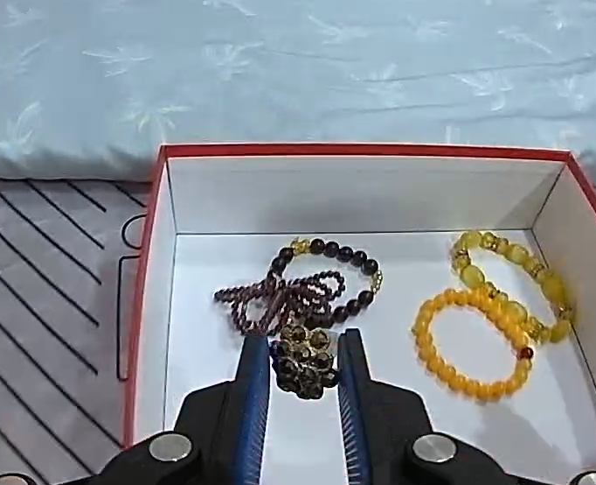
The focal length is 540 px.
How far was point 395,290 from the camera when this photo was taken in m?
0.285

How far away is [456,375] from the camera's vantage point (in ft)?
0.820

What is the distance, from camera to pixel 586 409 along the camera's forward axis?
243 mm

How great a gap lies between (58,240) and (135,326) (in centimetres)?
12.7

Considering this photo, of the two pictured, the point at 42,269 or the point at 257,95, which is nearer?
the point at 42,269

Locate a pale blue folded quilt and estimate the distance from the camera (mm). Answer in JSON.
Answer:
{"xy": [343, 12], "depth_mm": 412}

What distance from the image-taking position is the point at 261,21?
15.34 inches

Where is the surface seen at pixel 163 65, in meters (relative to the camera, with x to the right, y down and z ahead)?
(-0.090, -0.118, 0.339)

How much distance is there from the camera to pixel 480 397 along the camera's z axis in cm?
24.5

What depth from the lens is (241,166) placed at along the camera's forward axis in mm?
266

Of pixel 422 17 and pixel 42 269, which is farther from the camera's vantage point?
pixel 422 17

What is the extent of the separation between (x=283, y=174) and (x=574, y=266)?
0.562ft

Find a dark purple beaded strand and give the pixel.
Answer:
[301, 288]

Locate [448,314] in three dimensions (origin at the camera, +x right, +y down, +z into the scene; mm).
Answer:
(80, 39, 276)

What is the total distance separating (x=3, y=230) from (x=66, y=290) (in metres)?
0.065

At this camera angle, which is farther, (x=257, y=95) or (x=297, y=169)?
(x=257, y=95)

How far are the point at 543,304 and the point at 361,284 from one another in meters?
0.108

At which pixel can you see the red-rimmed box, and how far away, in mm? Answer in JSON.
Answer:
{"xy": [581, 197], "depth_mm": 268}

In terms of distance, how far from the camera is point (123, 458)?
3.05 inches

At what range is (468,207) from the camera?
0.988ft
